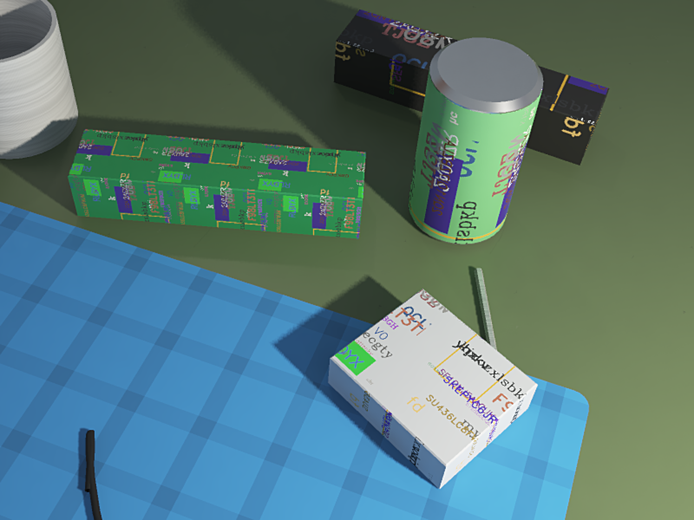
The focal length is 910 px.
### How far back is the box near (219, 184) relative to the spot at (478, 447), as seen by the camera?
About 76 millimeters.

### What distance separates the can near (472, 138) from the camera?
About 524 millimeters.

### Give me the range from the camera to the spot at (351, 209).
About 577 millimeters.

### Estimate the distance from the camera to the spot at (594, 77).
About 719 millimeters.

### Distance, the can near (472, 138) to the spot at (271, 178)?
About 132 millimeters.

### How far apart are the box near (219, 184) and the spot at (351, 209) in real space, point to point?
About 85 millimeters.

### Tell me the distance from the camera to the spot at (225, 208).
About 583 millimeters.

